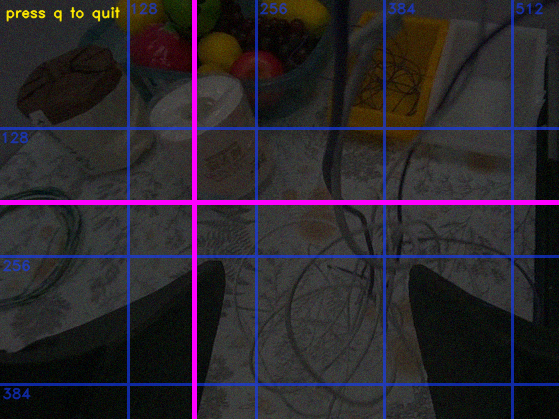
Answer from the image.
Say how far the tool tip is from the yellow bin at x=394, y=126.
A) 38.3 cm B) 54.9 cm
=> A
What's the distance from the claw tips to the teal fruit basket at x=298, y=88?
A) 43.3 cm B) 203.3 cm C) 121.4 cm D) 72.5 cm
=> A
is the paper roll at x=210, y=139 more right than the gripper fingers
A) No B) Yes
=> A
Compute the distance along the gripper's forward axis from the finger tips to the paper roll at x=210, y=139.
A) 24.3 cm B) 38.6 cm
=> A
